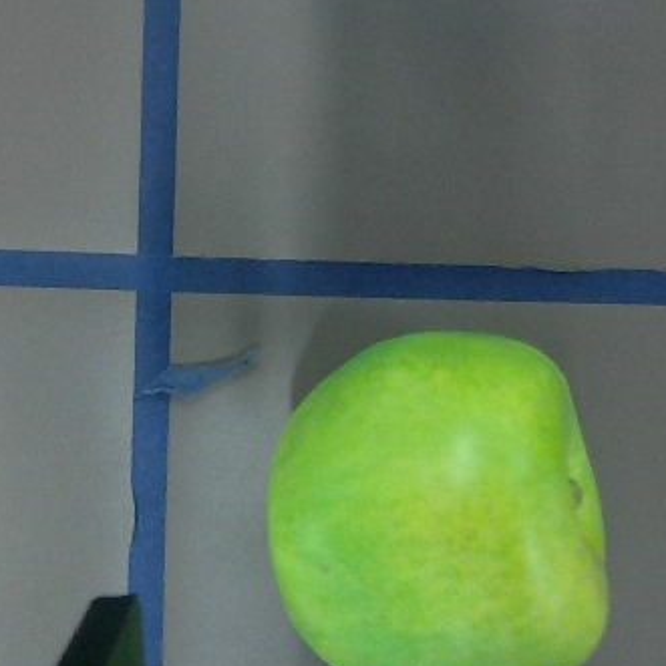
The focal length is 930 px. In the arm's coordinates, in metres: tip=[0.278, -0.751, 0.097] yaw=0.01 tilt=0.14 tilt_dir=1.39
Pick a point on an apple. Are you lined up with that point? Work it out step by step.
Apple: pixel (435, 516)
Spot straight below the gripper: (410, 571)
Error right in the image ≈ 0.005 m
Error up in the image ≈ 0.011 m
Image right, in the arm's axes = (cos(yaw), sin(yaw)) = (cos(0.01), sin(0.01)) = (1.000, 0.010)
Image up, in the arm's axes = (-sin(yaw), cos(yaw)) = (-0.010, 1.000)
Move = error right · image right + error up · image up = 0.005 · (1.000, 0.010) + 0.011 · (-0.010, 1.000) = (0.005, 0.011) m
Target = tip + move = (0.278, -0.751) + (0.005, 0.011) = (0.283, -0.740) m
Length of the move = √(0.005² + 0.011²) = 0.012 m
Lined up (within 0.02 m)? 0.012 < 0.02, so yes
